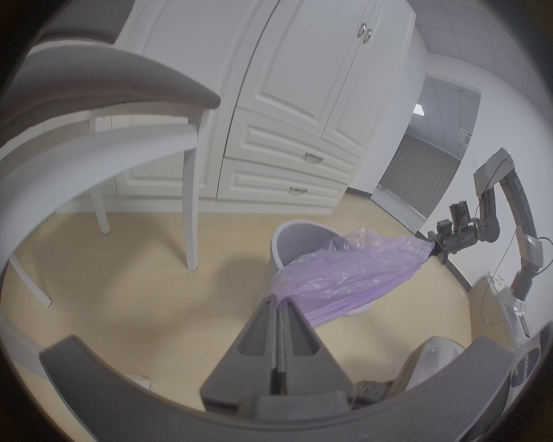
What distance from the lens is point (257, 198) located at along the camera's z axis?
0.694 meters

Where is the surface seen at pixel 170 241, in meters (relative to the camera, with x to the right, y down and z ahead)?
(-0.363, 0.068, 0.443)

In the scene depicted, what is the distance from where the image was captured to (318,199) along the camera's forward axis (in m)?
0.885

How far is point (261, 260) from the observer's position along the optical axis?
0.521 meters

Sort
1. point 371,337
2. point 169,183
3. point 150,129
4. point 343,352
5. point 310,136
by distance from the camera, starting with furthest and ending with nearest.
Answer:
point 310,136 > point 169,183 > point 371,337 > point 343,352 > point 150,129

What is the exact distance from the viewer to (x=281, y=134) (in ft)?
1.759

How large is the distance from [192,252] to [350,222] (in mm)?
1094

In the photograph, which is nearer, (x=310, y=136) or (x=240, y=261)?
(x=240, y=261)

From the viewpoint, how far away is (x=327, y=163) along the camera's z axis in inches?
28.24

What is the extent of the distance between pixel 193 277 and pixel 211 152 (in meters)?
0.417

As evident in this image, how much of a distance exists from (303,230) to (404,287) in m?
0.789

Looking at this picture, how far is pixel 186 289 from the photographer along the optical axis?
343mm

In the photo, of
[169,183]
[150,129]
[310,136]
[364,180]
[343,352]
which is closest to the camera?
[150,129]

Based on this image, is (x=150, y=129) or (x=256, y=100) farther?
(x=256, y=100)

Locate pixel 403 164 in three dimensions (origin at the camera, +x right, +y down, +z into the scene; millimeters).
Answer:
(5448, -2456, 4917)

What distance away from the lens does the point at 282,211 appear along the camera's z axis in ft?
2.725

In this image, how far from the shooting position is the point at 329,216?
1.054 m

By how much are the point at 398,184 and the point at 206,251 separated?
7.512 metres

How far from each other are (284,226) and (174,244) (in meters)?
0.390

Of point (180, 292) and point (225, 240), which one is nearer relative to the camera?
point (180, 292)

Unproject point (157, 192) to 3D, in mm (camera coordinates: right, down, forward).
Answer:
(-450, -109, 467)

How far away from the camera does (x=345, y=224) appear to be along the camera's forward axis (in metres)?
1.040

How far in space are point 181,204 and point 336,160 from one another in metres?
0.777
